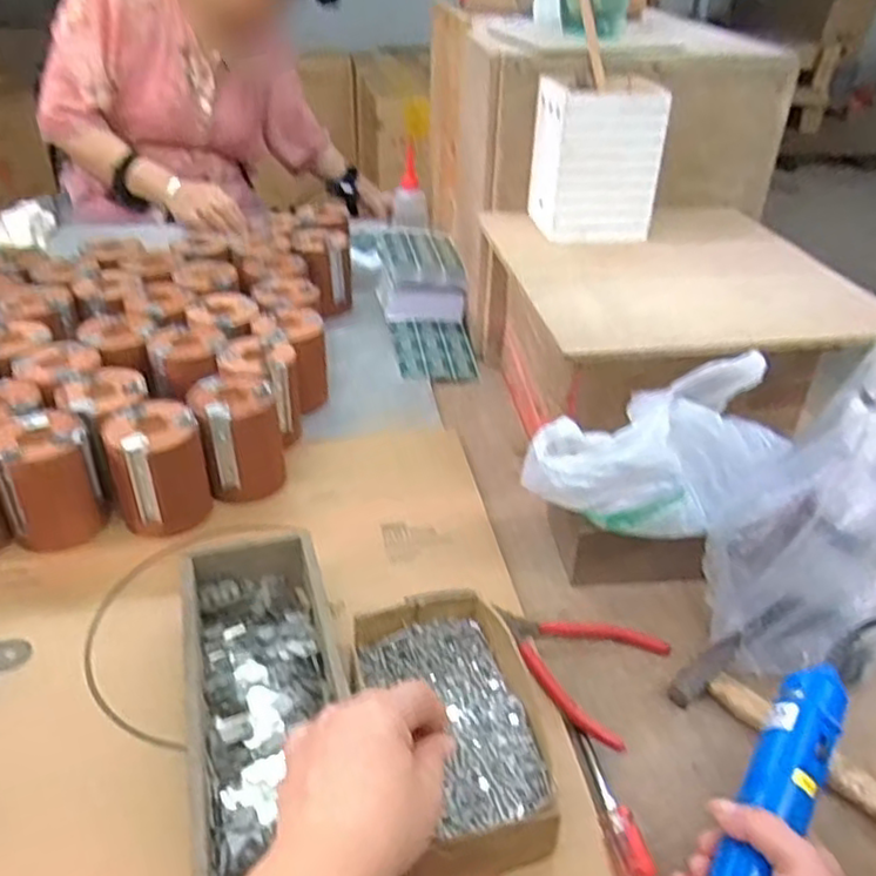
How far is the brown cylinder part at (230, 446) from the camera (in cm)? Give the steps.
Edge pixels: (219, 374), (255, 501)
Physical size ≈ 12.6 cm
Apparent size = √((255 − 219)² + (501 − 374)²) = 132 px
Focal length ≈ 770 px
Depth = focal length × physical size ÷ apparent size = 770 × 12.6 ÷ 132 = 73.5 cm
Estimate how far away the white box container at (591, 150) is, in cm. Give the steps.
Edge pixels: (613, 76), (613, 243)
Physical size ≈ 17.7 cm
Apparent size = 243 − 76 = 167 px
Depth = focal length × physical size ÷ apparent size = 770 × 17.7 ÷ 167 = 81.6 cm
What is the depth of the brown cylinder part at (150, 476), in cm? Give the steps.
Edge pixels: (144, 400), (174, 534)
Physical size ≈ 12.4 cm
Apparent size = √((174 − 144)² + (534 − 400)²) = 137 px
Depth = focal length × physical size ÷ apparent size = 770 × 12.4 ÷ 137 = 69.7 cm
